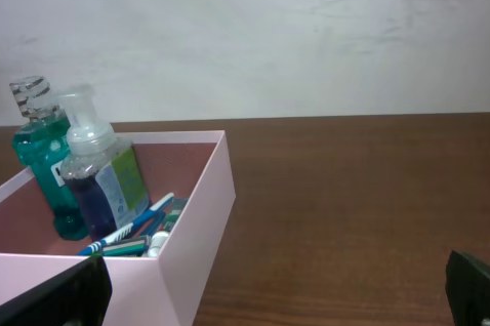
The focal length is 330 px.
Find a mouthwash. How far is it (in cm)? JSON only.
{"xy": [40, 147], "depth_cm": 31.7}
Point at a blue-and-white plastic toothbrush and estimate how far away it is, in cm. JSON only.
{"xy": [131, 228], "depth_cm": 35.6}
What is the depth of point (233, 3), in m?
0.550
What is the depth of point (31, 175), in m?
0.341
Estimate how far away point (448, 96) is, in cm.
57.7
